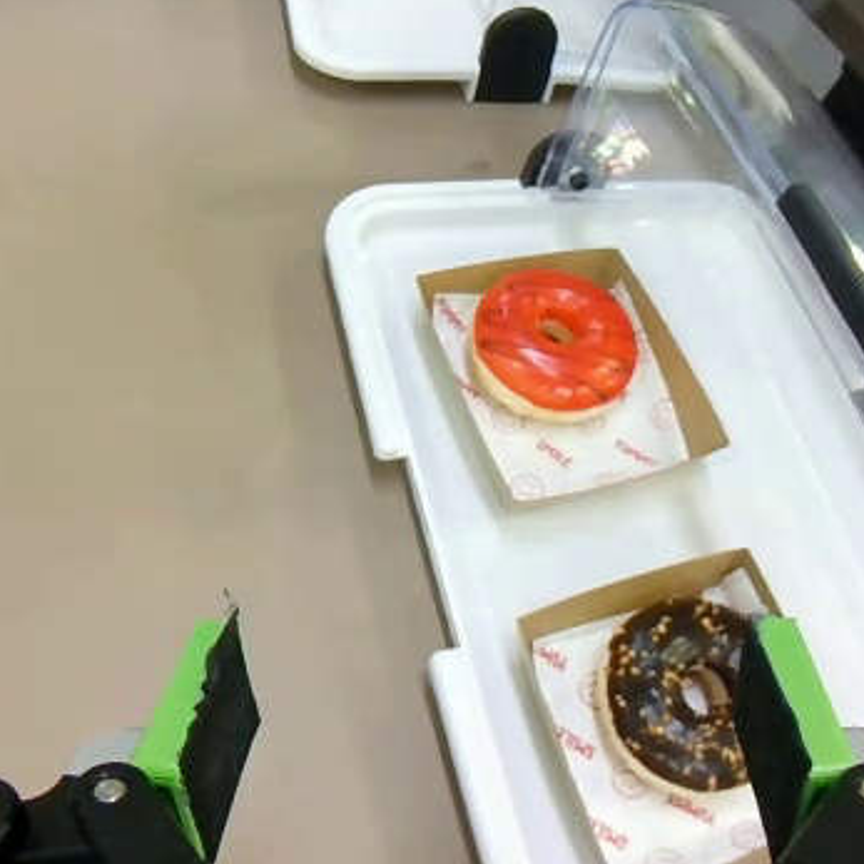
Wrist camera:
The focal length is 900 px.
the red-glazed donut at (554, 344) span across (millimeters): 87
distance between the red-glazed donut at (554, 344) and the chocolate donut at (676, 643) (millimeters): 167
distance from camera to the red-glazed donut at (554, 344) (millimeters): 470
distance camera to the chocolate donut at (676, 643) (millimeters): 390
